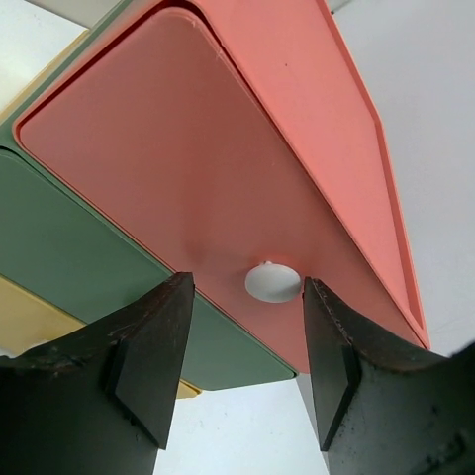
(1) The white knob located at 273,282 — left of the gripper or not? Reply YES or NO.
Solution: NO.
